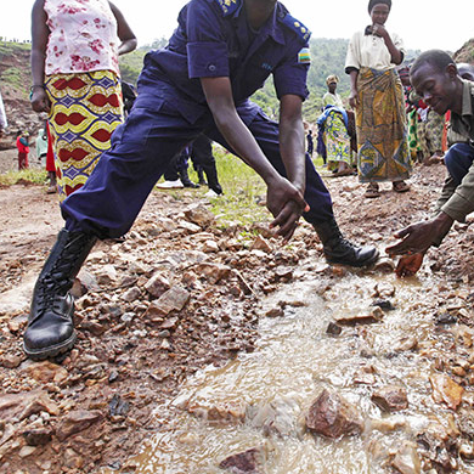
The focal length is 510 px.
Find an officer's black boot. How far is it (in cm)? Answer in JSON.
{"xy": [56, 298], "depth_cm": 135.9}
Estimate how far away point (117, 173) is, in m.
1.406
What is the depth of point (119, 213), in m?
1.402
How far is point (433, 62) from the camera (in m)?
1.707
